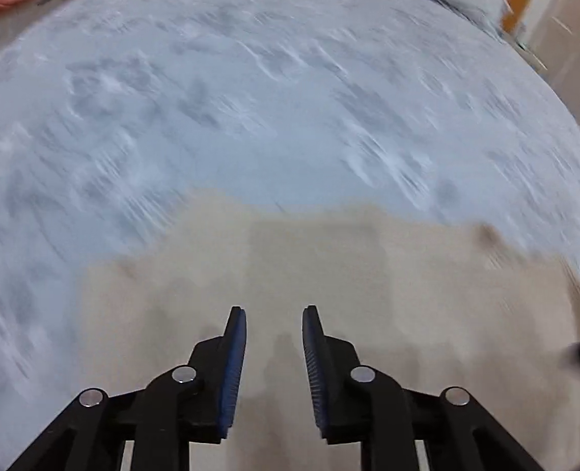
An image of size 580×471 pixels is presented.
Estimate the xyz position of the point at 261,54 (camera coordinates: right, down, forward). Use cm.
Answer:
(-3.6, -24.7, 37.8)

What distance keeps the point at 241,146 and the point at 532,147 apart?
0.56m

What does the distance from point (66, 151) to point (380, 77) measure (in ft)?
1.39

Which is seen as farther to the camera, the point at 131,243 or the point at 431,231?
the point at 431,231

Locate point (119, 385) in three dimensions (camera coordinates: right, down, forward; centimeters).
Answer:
(-10.4, 9.3, 15.8)

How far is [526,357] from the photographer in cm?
21.8

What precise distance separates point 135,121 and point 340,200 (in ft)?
0.69

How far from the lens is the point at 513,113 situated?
52.7 cm

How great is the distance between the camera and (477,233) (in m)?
0.28

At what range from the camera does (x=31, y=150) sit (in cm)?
22.4

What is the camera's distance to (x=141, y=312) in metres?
0.18

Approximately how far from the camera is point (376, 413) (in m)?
0.06

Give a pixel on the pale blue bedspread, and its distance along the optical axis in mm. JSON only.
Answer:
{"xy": [249, 81], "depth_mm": 337}

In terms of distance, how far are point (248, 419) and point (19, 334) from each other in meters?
0.17

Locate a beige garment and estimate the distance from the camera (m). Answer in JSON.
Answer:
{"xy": [377, 290], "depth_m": 0.222}

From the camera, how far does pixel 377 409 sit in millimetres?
63

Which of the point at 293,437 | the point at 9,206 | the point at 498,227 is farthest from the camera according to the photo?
the point at 498,227

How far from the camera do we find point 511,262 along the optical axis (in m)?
0.27

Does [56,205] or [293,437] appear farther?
[56,205]
